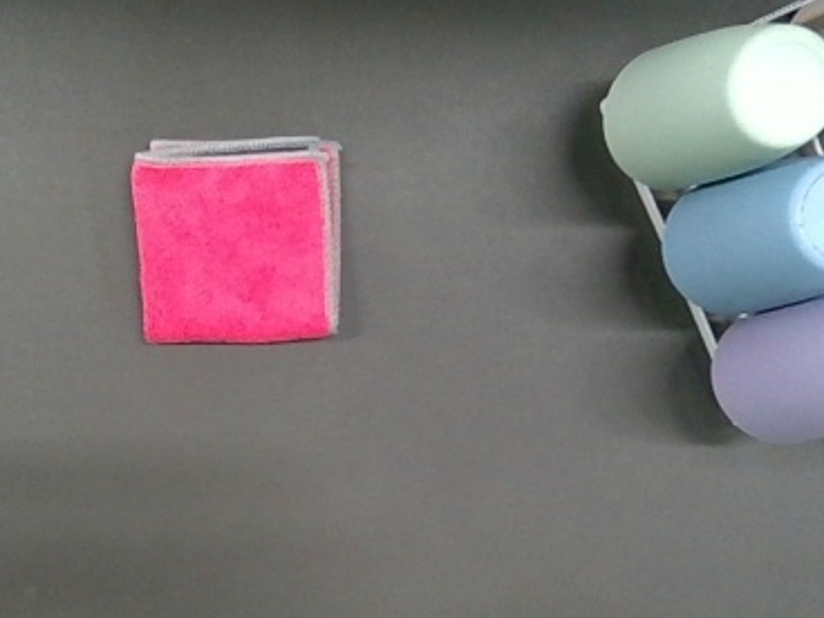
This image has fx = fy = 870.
I'd like the distance from the camera to the pink cloth. (in inches)
about 20.7 in

From this photo, how wide is the pink cloth? (in inches)
about 4.8 in

